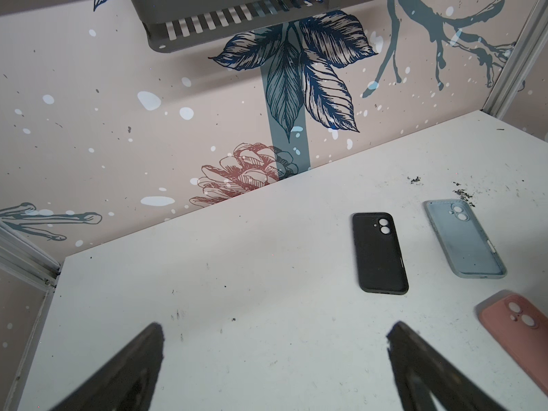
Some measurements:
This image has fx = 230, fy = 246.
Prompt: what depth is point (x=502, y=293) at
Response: 348 millimetres

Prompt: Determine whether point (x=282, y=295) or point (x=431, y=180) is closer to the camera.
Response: point (x=282, y=295)

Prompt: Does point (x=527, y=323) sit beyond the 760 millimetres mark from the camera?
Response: no

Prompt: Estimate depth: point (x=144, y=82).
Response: 371 millimetres

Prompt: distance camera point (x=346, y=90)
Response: 500 millimetres

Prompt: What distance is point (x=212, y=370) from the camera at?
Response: 336 millimetres

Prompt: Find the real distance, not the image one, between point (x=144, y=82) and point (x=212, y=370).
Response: 427 millimetres

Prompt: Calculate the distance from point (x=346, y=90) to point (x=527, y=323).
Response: 469 millimetres

